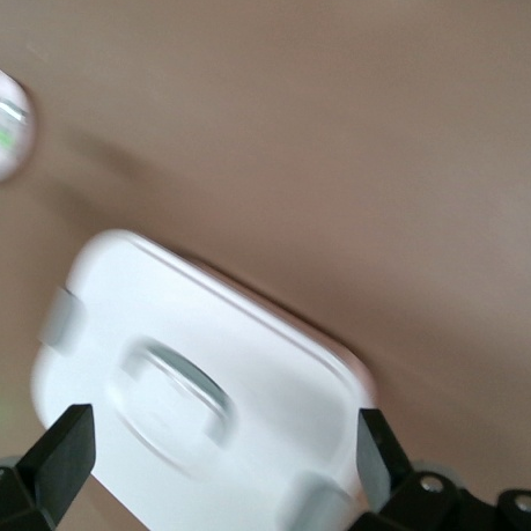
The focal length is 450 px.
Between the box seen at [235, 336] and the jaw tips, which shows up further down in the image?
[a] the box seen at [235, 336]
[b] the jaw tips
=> b
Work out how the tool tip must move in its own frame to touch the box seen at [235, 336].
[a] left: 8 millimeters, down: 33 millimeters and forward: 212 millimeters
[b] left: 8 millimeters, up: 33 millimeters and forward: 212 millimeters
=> a
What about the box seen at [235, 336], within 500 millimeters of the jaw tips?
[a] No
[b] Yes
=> b
